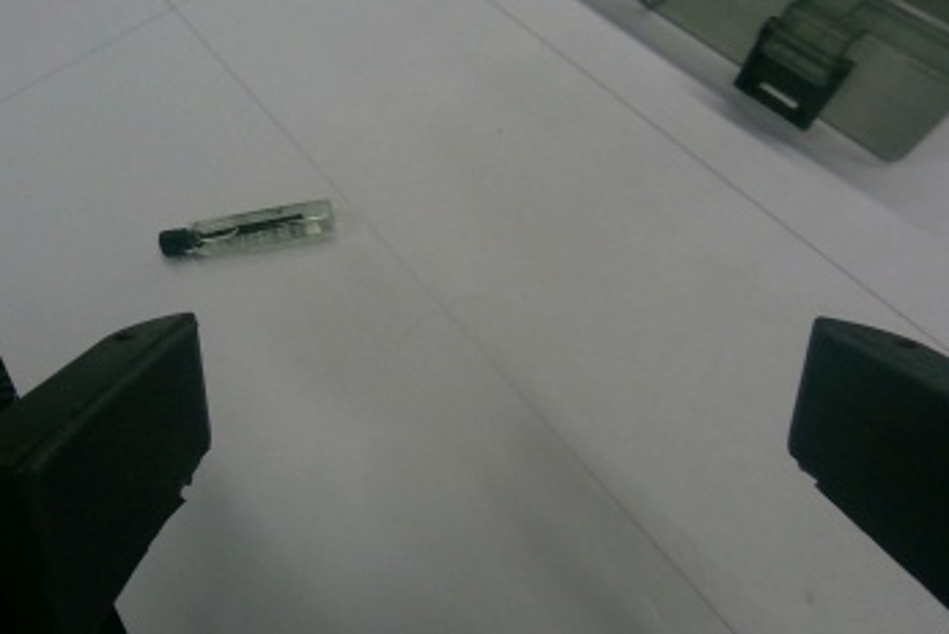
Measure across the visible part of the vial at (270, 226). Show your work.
True span ≈ 5.2 cm
Edges: (160, 245), (333, 216)
Span in the image = sqrt((333 - 160)^2 + (245 - 216)^2) = 175 px
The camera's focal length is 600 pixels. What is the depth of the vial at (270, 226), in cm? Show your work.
Distance from the camera = focal length * true span / span in the image = 600 * 5.2 / 175 = 17.8 cm
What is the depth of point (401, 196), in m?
0.188
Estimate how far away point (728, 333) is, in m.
0.161
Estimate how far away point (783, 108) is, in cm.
18.2
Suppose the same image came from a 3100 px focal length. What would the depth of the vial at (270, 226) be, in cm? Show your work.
Distance from the camera = focal length * true span / span in the image = 3100 * 5.2 / 175 = 92.1 cm
